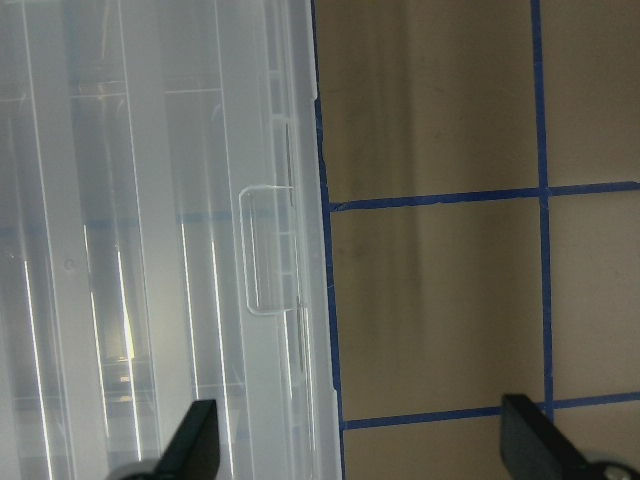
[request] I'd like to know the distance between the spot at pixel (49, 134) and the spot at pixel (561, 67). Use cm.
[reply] 50.8cm
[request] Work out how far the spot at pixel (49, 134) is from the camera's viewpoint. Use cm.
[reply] 40.4cm
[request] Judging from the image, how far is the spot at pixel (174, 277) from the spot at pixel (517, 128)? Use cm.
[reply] 38.1cm
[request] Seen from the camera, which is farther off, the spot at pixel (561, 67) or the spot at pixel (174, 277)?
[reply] The spot at pixel (561, 67)
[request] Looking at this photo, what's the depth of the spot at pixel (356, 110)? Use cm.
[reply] 48.6cm
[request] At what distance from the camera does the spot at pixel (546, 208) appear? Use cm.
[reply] 50.6cm
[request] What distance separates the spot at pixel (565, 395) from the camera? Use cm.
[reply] 52.6cm
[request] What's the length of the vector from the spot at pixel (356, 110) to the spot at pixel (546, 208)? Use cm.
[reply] 23.2cm
